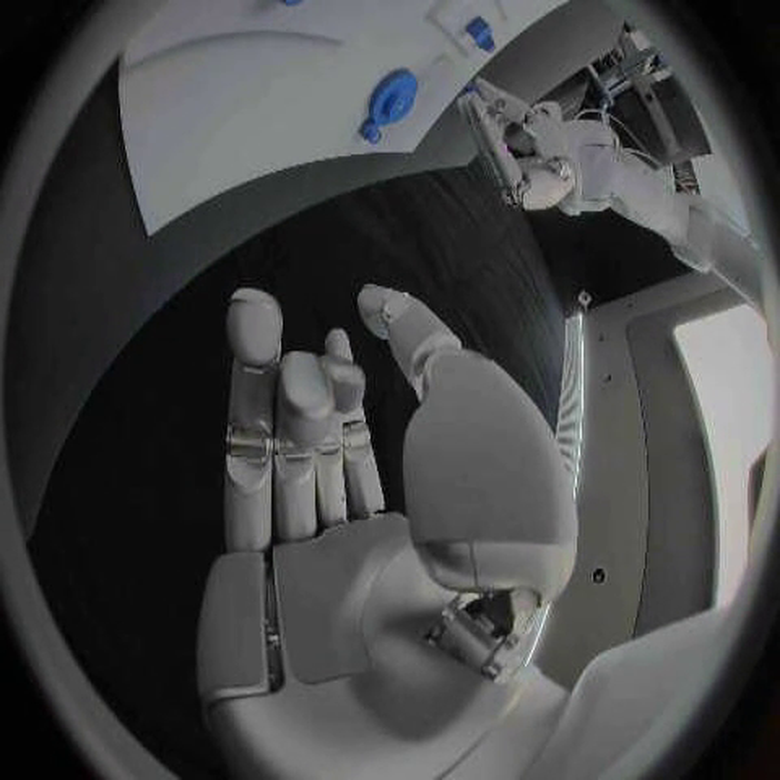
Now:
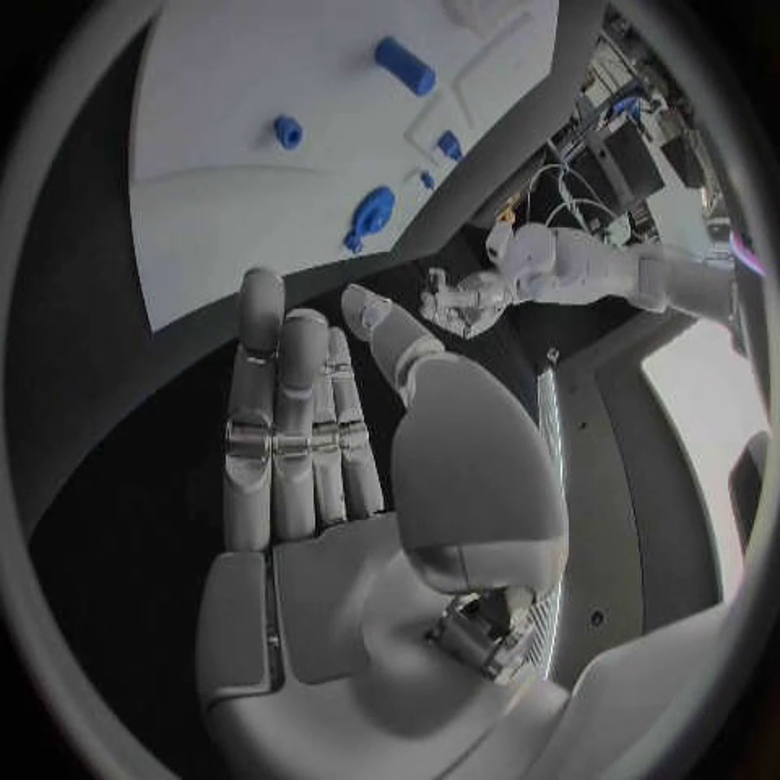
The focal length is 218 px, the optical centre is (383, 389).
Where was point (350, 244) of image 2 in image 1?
[366, 133]
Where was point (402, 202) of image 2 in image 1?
[426, 92]
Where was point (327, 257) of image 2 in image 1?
[341, 148]
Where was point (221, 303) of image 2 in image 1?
[224, 198]
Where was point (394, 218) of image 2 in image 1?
[417, 109]
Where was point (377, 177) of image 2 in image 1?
[397, 57]
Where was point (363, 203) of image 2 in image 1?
[381, 85]
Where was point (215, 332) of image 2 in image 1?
[220, 233]
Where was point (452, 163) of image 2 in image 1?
[483, 55]
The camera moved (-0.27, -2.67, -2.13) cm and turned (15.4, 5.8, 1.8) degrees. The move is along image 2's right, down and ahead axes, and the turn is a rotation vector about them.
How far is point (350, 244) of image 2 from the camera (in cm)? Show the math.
Same point in image 1: (366, 133)
Lens distortion: too large to triangulate
Depth ≈ 25.1 cm
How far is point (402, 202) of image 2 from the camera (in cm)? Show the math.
Same point in image 1: (426, 92)
Lens distortion: too large to triangulate
Depth ≈ 27.1 cm
